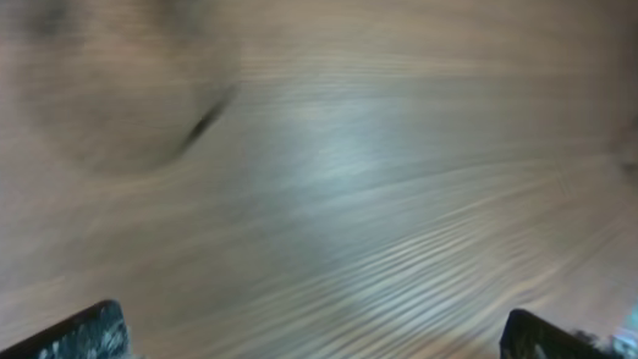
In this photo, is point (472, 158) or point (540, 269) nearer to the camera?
point (472, 158)

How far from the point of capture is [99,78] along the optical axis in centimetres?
18.1

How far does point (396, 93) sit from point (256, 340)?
0.652 feet

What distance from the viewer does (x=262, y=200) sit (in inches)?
9.14

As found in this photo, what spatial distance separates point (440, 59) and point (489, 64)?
7.7cm

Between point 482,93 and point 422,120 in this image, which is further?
point 482,93

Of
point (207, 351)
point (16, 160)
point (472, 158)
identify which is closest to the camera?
point (16, 160)

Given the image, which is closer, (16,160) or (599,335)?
(16,160)

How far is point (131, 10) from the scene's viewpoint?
18.9cm

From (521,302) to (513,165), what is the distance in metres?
0.15

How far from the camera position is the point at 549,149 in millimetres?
461

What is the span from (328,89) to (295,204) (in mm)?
79

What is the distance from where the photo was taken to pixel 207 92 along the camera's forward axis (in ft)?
0.69

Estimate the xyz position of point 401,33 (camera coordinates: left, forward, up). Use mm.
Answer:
(-63, 304, 112)

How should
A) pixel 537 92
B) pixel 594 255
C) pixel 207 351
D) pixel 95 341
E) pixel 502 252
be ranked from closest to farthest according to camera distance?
pixel 95 341
pixel 207 351
pixel 502 252
pixel 537 92
pixel 594 255

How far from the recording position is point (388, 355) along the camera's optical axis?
0.982 ft

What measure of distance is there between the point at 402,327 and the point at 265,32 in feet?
0.78

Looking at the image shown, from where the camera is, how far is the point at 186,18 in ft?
0.67

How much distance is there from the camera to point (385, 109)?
0.29m

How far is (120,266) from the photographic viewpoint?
18.7 cm

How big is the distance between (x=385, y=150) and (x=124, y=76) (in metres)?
0.18

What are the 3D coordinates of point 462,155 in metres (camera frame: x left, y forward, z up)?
(-0.129, 0.355, 0.021)

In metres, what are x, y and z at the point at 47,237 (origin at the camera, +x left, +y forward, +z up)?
(0.117, 0.169, -0.025)
